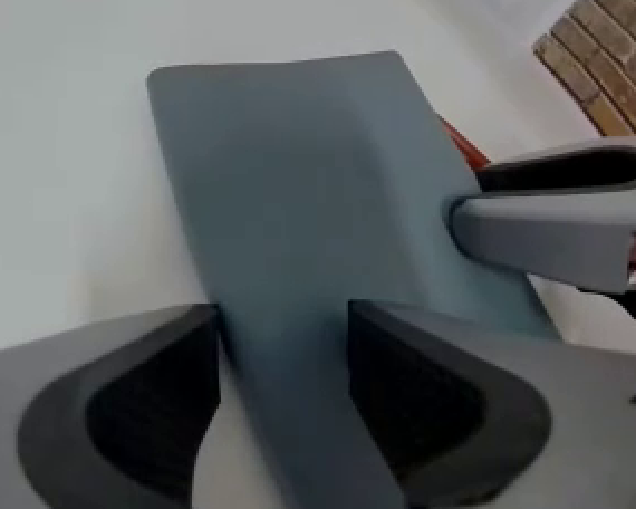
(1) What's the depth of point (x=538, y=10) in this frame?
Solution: Approximately 51.9 cm.
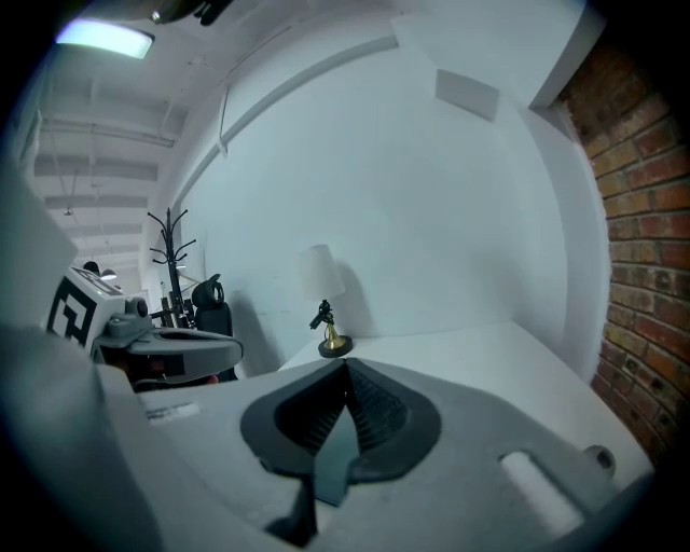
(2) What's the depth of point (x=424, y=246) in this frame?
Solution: Approximately 52.9 cm.
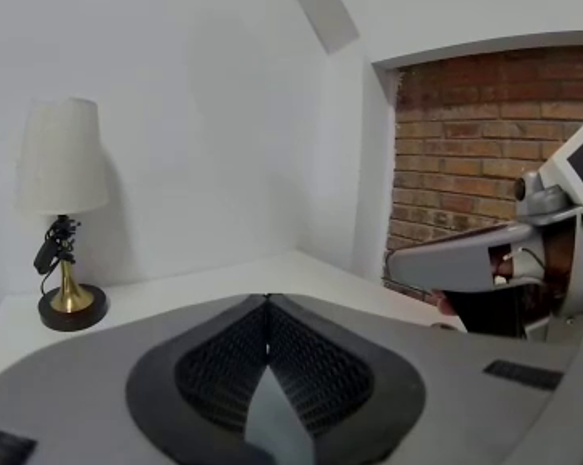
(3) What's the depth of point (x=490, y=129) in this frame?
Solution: Approximately 61.9 cm.
